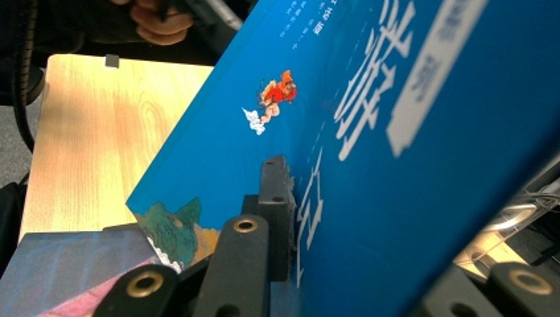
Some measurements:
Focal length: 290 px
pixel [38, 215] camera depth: 26.4 cm
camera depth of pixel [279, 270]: 8.6 cm
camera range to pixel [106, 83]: 44.8 cm
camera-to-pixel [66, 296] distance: 16.5 cm
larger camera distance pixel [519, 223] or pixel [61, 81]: pixel [61, 81]
